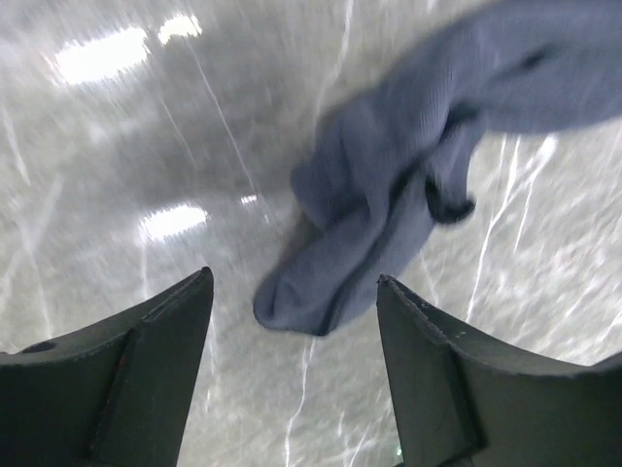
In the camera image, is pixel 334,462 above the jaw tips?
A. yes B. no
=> B
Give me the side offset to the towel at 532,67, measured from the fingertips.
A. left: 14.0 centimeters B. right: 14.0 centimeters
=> B
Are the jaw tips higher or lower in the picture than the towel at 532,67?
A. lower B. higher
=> A
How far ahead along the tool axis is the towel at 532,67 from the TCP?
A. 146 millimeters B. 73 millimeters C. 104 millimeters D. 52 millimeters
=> A
